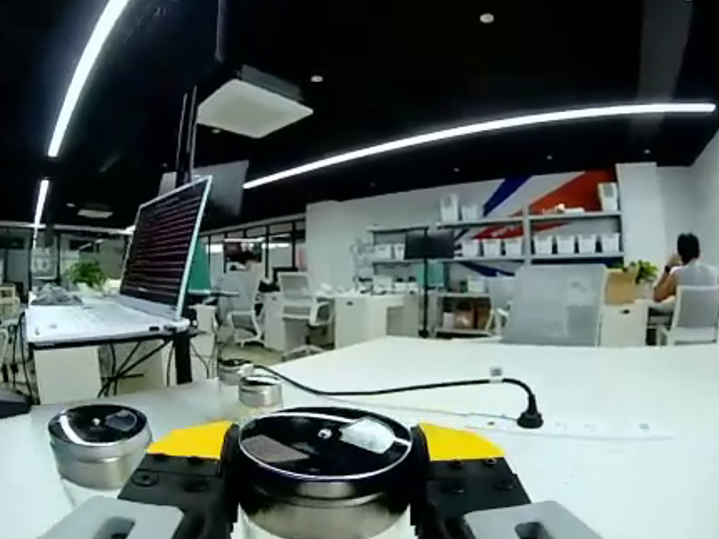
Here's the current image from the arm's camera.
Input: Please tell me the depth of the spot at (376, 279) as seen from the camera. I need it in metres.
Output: 5.32
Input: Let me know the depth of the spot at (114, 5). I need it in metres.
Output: 1.25
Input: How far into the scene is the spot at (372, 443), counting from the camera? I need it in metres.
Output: 0.09
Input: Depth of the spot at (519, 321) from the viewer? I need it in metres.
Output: 1.45
